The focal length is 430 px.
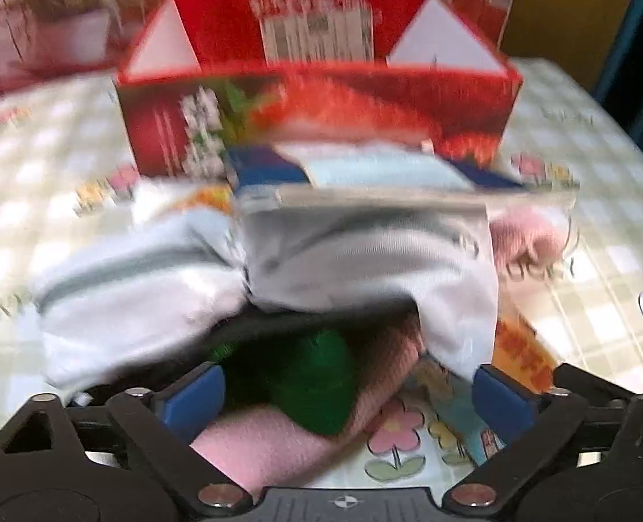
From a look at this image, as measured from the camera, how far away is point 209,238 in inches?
8.51

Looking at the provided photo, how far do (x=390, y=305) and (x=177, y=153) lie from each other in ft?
0.682

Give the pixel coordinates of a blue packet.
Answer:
(372,166)

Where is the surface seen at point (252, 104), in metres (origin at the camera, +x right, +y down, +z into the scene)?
(-0.048, -0.108, 0.283)

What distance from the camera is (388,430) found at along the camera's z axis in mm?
253

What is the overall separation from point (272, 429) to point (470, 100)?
264mm

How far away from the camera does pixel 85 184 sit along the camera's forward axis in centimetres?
37.8

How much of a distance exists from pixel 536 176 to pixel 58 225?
48.3 centimetres

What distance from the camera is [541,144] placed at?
0.456 metres

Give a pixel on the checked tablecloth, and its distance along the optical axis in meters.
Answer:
(614, 200), 0.412 meters

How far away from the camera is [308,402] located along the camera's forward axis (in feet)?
0.664

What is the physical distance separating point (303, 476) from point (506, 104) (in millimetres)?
304

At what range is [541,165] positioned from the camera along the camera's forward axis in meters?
0.429

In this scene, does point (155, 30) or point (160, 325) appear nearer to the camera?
point (160, 325)

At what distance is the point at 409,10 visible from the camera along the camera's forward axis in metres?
0.431

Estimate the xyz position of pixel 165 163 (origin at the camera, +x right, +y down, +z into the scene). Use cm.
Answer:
(-12.1, -7.5, 31.3)

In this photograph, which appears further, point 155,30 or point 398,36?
point 398,36

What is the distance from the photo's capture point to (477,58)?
333mm

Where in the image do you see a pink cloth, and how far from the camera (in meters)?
[263,448], 0.203 meters

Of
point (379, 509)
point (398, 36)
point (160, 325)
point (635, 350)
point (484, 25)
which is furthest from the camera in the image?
point (484, 25)
